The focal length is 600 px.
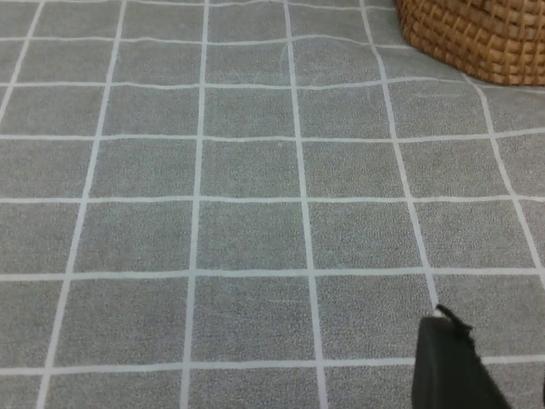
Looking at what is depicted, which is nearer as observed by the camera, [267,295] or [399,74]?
[267,295]

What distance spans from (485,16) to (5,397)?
274 mm

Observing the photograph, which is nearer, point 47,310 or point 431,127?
point 47,310

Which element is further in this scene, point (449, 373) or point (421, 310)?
point (421, 310)

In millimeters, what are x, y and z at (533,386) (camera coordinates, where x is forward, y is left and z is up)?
(212, -93, -65)

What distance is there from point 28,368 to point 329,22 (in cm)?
25.3

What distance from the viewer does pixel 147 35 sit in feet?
1.112

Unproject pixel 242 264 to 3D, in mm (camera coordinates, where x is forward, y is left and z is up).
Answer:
(238, 12, -24)

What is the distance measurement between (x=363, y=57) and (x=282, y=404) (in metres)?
0.207

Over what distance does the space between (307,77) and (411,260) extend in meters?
0.125

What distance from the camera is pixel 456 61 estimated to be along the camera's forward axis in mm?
327

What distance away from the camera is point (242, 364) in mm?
209

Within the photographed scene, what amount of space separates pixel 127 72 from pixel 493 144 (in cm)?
19.0

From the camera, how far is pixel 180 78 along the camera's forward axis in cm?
31.5

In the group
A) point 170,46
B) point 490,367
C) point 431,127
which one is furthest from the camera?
point 170,46

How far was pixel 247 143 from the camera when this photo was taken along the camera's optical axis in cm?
28.5

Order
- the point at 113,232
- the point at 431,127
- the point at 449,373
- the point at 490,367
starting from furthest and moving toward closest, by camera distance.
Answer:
the point at 431,127 → the point at 113,232 → the point at 490,367 → the point at 449,373

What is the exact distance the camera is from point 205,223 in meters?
0.251

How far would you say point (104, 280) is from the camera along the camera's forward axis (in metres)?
0.229

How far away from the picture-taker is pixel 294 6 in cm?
36.6

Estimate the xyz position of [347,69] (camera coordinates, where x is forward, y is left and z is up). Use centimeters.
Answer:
(32.7, -4.1, 7.4)

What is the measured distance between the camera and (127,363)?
0.207m

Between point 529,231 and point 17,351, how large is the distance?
0.210 meters
